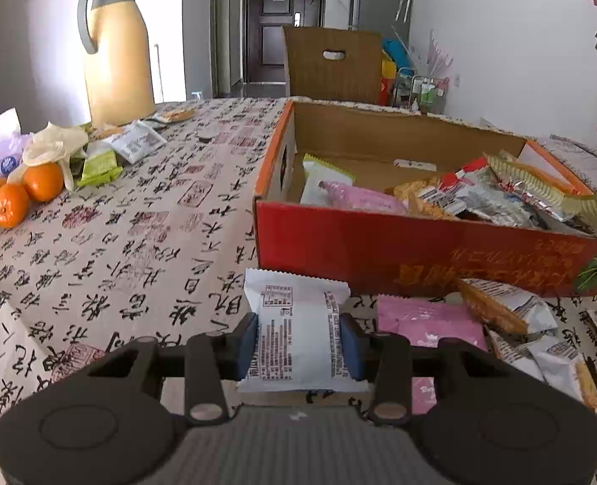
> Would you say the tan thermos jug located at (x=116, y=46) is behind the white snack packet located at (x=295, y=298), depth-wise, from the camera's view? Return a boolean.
true
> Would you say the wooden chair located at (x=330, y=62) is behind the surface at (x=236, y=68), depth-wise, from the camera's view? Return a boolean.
false
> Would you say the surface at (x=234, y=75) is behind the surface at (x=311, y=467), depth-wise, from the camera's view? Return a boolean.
true
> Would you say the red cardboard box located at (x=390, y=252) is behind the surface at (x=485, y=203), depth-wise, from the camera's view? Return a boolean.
false
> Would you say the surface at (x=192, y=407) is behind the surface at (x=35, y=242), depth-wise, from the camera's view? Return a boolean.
false
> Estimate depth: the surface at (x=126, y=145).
I'd say 35.6 centimeters.
